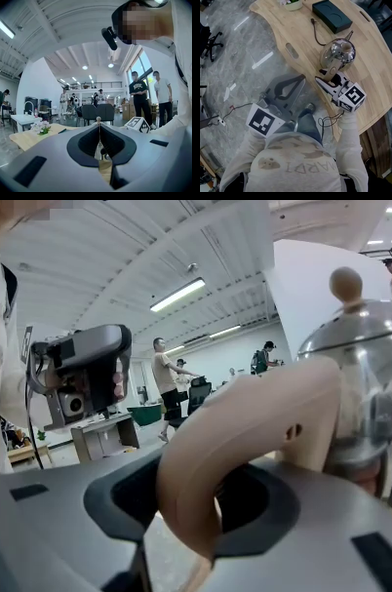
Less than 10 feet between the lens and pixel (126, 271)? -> Yes
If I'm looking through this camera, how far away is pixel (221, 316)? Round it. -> Approx. 14 feet
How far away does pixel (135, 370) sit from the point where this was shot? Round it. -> Approx. 15 feet
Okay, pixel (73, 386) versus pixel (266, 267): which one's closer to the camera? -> Pixel (73, 386)
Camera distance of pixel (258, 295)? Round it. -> Approx. 11 feet
